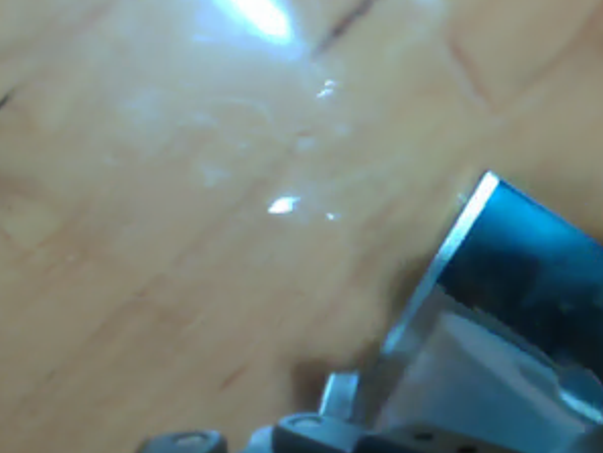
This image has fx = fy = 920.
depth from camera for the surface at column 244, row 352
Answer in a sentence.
The camera is separated from the surface at column 244, row 352 by 34.7 cm.
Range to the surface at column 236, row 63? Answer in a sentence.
In camera coordinates, the surface at column 236, row 63 has a depth of 33.6 cm.
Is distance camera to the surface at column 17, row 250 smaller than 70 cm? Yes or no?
yes
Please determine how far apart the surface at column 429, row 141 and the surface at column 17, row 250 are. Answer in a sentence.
The real-world distance between the surface at column 429, row 141 and the surface at column 17, row 250 is approximately 15.4 cm.
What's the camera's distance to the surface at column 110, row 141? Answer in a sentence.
Judging by eye, the surface at column 110, row 141 is 33.9 cm from the camera.
